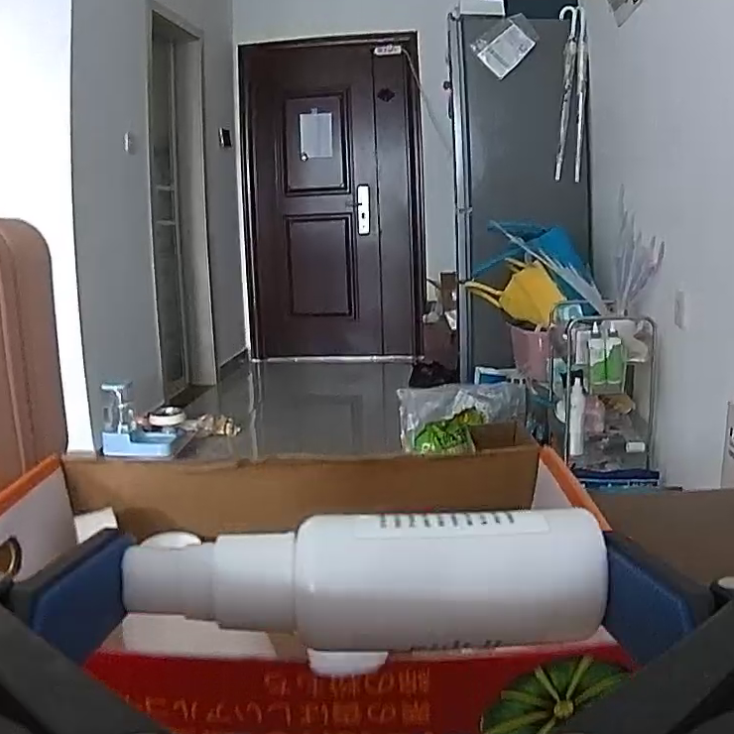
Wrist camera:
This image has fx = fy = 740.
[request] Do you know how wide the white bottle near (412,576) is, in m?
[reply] About 0.024 metres
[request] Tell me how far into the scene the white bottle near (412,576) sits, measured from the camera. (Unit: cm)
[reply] About 12.3 centimetres
